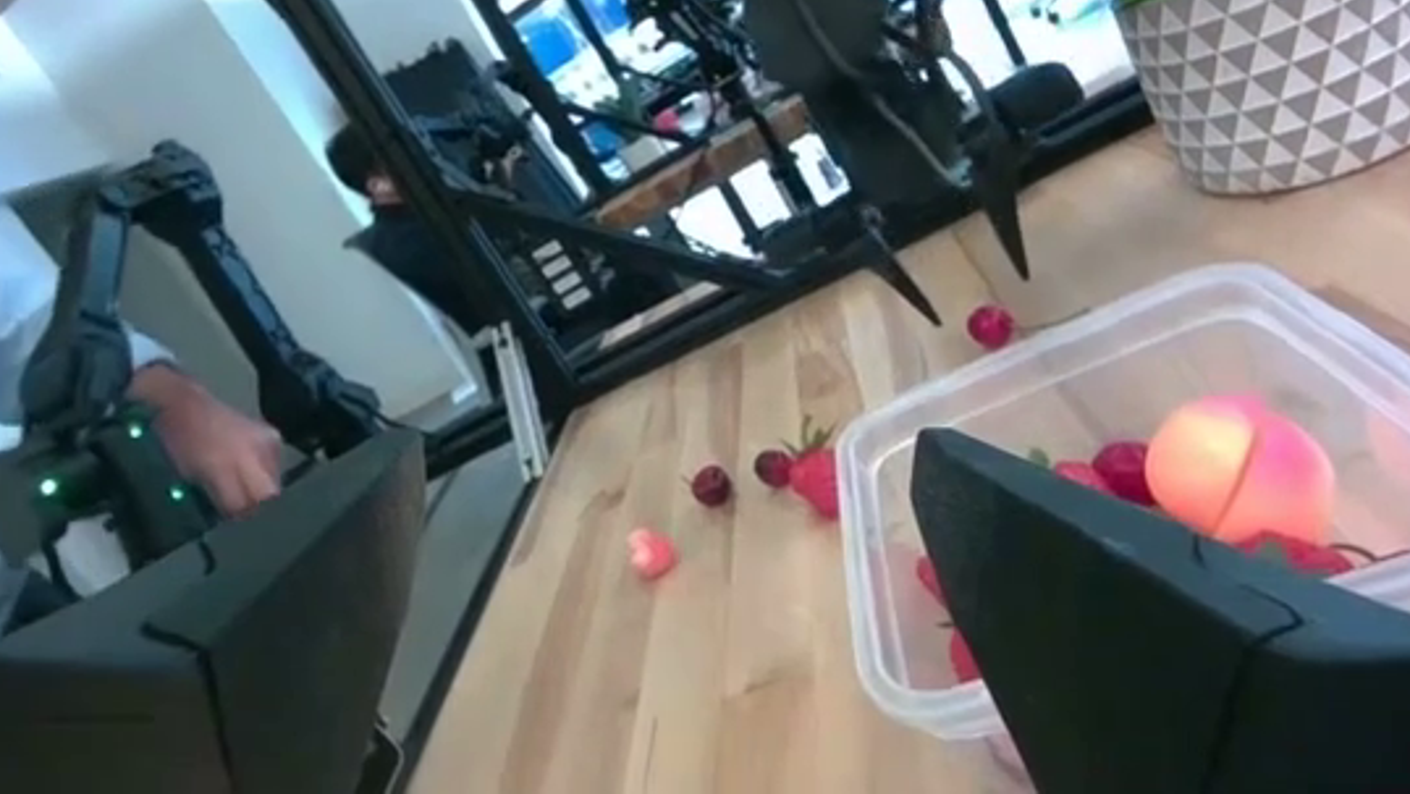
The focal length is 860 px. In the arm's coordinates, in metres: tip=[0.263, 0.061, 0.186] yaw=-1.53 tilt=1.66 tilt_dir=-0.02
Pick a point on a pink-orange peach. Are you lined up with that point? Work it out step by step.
Pink-orange peach: pixel (1240, 480)
Where the gripper would land if lowered straight down: below the image
Offset right in the image: about 0.117 m
Offset up in the image: about 0.129 m
Image right, in the arm's axes = (cos(yaw), sin(yaw)) = (cos(-1.53), sin(-1.53)) = (0.041, -0.999)
Image up, in the arm's axes = (-sin(yaw), cos(yaw)) = (0.999, 0.041)
Move = offset right * image right + offset up * image up = 0.117 * (0.041, -0.999) + 0.129 * (0.999, 0.041) = (0.134, -0.112) m
New position = tip + move = (0.263, 0.061) + (0.134, -0.112) = (0.397, -0.051) m
Length of the move = sqrt(0.134^2 + (-0.112)^2) = 0.175 m
Lined up (within 0.02 m)? 0.175 >= 0.02, so no
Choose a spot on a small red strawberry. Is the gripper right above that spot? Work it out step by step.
Small red strawberry: pixel (769, 462)
Where the gripper would land if lowered straight down: below the image
Offset right in the image: about -0.012 m
Offset up in the image: about 0.352 m
Image right, in the arm's axes = (cos(yaw), sin(yaw)) = (cos(-1.53), sin(-1.53)) = (0.041, -0.999)
Image up, in the arm's axes = (-sin(yaw), cos(yaw)) = (0.999, 0.041)
Move = offset right * image right + offset up * image up = -0.012 * (0.041, -0.999) + 0.352 * (0.999, 0.041) = (0.351, 0.026) m
New position = tip + move = (0.263, 0.061) + (0.351, 0.026) = (0.614, 0.087) m
Length of the move = sqrt(0.351^2 + 0.026^2) = 0.352 m
Lined up (within 0.02 m)? 0.352 >= 0.02, so no
